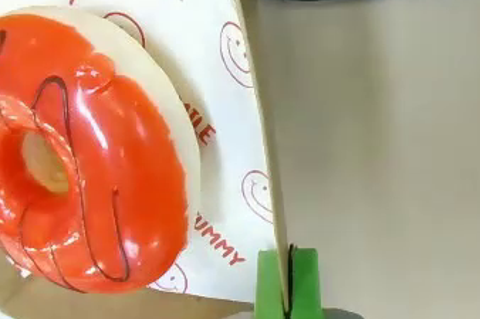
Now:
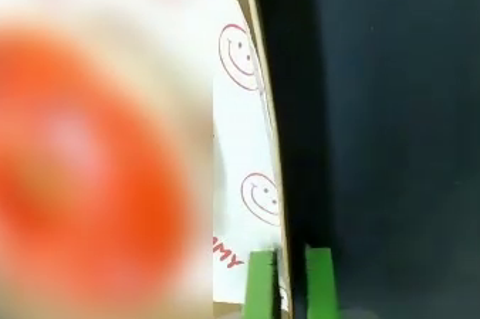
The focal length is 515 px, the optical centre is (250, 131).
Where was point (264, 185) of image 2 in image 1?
moved
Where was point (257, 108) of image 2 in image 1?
moved
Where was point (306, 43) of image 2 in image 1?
out of view
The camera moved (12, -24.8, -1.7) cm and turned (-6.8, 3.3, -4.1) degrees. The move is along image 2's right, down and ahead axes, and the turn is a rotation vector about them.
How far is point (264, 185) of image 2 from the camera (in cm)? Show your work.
In image 1: it moved, so can't triangulate
Depth by eye ~ 14.0 cm
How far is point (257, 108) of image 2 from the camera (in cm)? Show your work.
In image 1: it moved, so can't triangulate
Depth by eye ~ 13.1 cm
